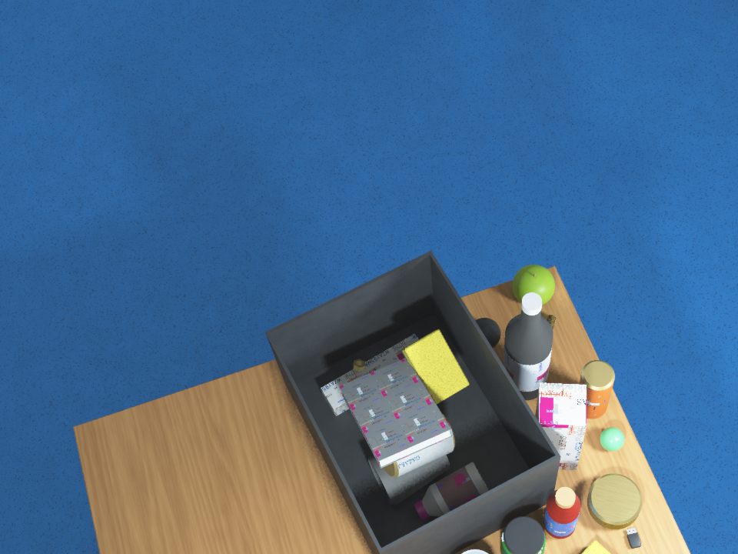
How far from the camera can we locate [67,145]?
133.33 inches

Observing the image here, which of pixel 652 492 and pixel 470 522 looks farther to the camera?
pixel 652 492

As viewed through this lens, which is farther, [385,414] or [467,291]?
[467,291]

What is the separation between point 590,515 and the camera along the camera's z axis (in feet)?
6.032

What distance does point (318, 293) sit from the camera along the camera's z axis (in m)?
3.078

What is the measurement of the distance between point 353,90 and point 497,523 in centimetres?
186.5

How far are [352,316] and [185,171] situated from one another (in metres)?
1.545

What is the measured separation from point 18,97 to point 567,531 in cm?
239.4

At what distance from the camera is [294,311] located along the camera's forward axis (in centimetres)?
305.9

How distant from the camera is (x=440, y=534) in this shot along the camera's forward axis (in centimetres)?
169.7

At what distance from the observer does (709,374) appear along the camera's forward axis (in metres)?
2.871

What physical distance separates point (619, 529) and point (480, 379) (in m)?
0.332

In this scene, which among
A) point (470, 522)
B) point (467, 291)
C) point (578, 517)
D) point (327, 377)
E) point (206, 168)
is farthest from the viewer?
point (206, 168)

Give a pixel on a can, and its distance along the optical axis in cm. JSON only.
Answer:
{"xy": [614, 501], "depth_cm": 181.5}

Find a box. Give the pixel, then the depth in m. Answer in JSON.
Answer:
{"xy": [563, 418], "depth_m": 1.708}

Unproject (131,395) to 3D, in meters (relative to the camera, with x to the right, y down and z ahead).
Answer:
(-0.625, 0.312, 2.982)

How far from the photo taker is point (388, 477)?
1.810 meters

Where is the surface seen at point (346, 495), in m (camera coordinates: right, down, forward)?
(-0.035, 0.339, 1.763)

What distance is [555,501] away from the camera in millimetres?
1732
